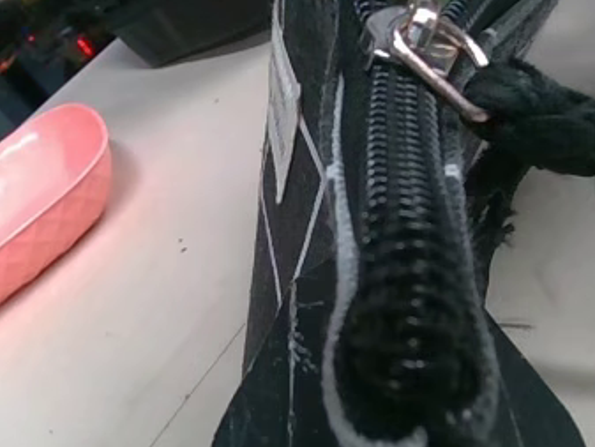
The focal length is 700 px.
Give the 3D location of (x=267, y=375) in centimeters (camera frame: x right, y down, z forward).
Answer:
(-0.3, 1.5, 7.0)

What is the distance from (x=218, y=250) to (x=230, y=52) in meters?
0.213

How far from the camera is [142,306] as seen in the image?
0.873 ft

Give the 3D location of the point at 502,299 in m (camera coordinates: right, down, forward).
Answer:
(0.049, 0.019, 0.168)

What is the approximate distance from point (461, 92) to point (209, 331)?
0.556 feet

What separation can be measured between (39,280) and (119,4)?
0.203 metres

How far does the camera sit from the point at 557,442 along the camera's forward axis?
0.064m

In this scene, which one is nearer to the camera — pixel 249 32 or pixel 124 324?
pixel 124 324

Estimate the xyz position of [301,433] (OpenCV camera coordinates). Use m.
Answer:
(0.000, 0.020, 0.064)

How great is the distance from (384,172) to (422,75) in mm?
15

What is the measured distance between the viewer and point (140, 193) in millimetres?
348

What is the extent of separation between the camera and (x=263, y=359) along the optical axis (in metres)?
0.072

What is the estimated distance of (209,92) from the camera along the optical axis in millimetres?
407

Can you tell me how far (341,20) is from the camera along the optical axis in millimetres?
87

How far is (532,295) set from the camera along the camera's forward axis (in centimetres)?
16.4

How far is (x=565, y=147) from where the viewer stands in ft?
0.240

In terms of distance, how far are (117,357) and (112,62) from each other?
1.295 ft

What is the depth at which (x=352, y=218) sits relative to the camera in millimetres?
64

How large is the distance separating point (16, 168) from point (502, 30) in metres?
0.373

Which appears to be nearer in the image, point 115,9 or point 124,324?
point 124,324
